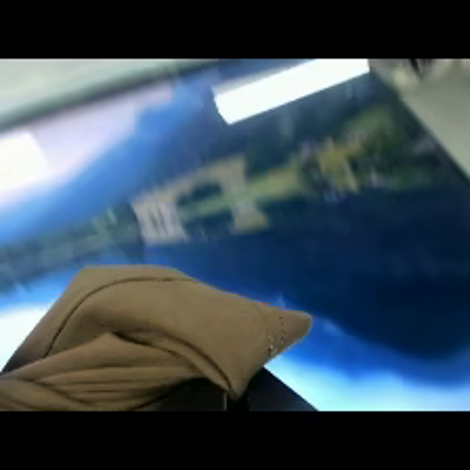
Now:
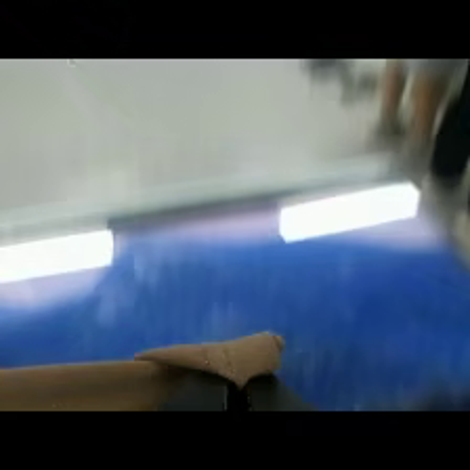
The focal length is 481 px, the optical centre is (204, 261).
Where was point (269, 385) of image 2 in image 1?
on the gripper
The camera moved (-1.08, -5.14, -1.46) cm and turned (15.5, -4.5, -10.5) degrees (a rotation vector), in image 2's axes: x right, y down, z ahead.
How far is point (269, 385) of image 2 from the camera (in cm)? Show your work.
In image 1: it moves with the camera, so can't triangulate
Depth ~ 16.1 cm
